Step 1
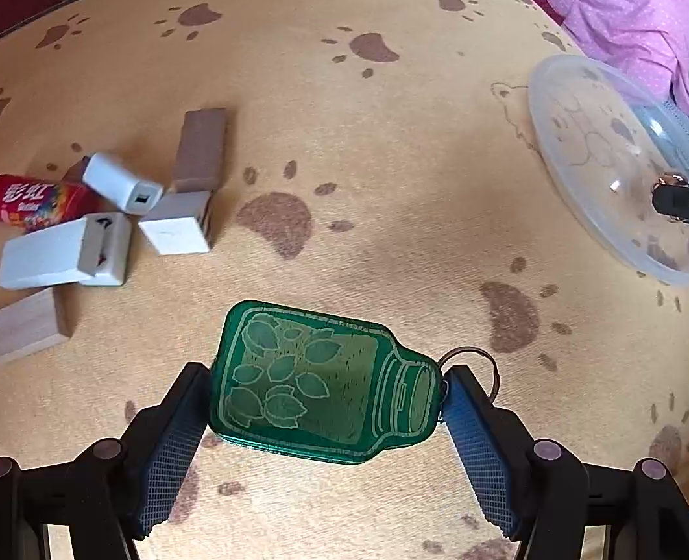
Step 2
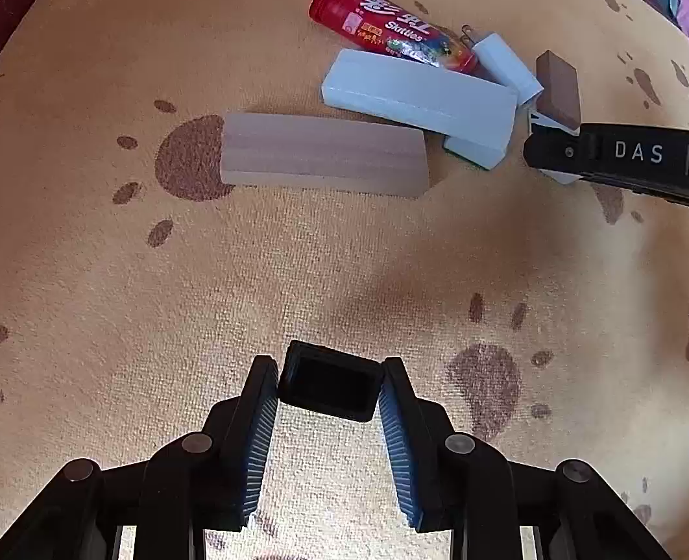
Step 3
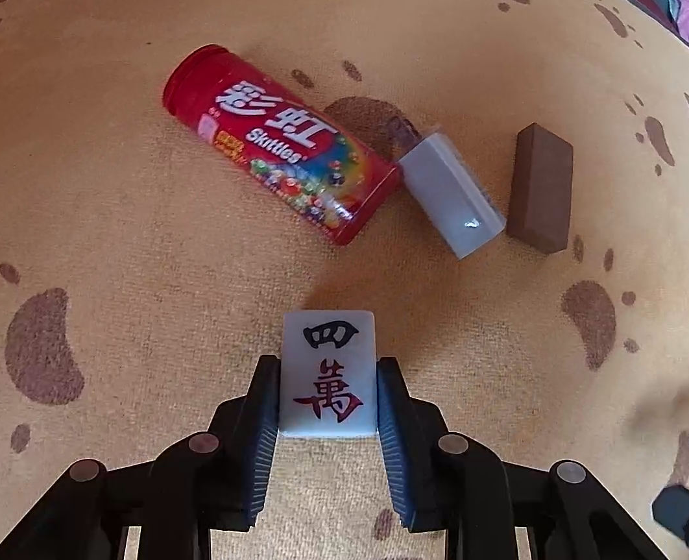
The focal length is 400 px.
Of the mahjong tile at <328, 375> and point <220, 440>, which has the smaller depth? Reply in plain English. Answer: Point <220, 440> is the nearer one.
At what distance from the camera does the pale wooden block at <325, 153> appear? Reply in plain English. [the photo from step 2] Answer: I'd estimate 16.2 centimetres.
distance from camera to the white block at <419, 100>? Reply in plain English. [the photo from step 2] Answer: Looks like 16.4 centimetres.
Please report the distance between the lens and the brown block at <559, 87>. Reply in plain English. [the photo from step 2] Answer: I'd say 20.7 centimetres.
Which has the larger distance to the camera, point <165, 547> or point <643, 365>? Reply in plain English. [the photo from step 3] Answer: It would be point <643, 365>.
